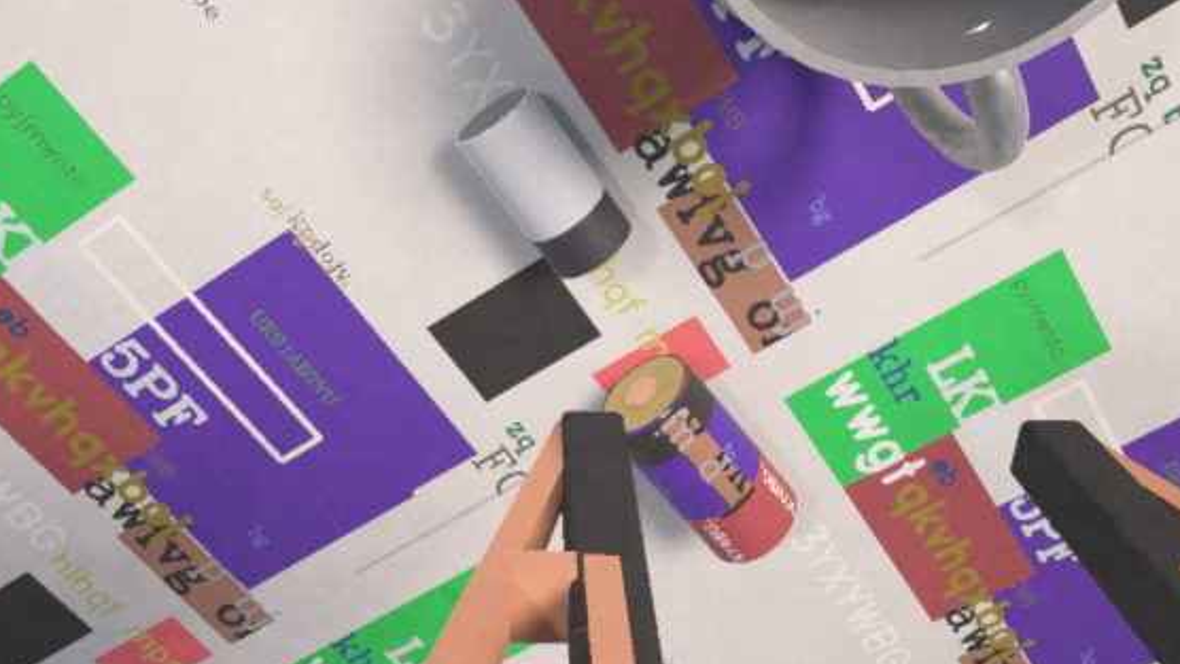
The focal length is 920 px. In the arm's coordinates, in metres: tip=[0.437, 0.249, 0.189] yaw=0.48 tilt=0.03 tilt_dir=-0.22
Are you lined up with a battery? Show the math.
Battery: at (544, 183)
Spot straight below the gripper: (629, 71)
Gap right in the picture ≈ -0.025 m
Gap up in the picture ≈ -0.024 m
Picture right, in the arm's axes = (cos(yaw), sin(yaw)) = (cos(0.48), sin(0.48)) = (0.887, 0.462)
Picture up, in the arm's axes = (-sin(yaw), cos(yaw)) = (-0.462, 0.887)
Move = gap right × picture right + gap up × picture up = -0.025 × (0.887, 0.462) + (-0.024) × (-0.462, 0.887) = (-0.011, -0.033) m
Goal = tip + move = (0.437, 0.249) + (-0.011, -0.033) = (0.426, 0.216) m
Distance to move = √((-0.011)² + (-0.033)²) = 0.035 m
Lined up (within 0.02 m)? 0.035 ≥ 0.02, so no
